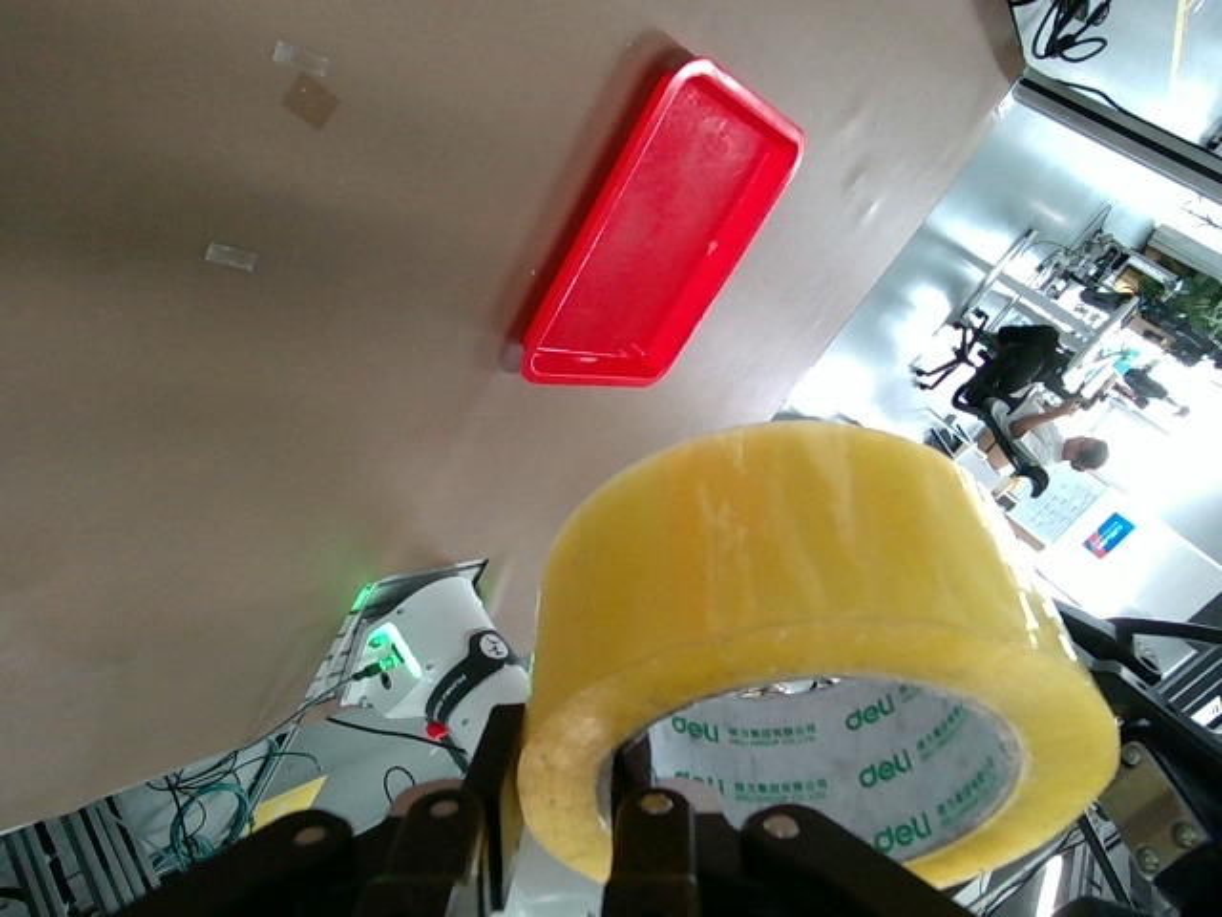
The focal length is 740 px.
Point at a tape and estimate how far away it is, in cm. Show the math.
Location: (778, 553)
Edges: (537, 648), (1072, 657)
Size in the image = sqrt((1072 - 537)^2 + (657 - 648)^2) = 535 px
Real size ≈ 9.2 cm
Distance = focal length * real size / size in the image = 740 * 9.2 / 535 = 12.7 cm
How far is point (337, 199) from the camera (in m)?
0.513
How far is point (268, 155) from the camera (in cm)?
45.9
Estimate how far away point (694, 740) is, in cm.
19.2
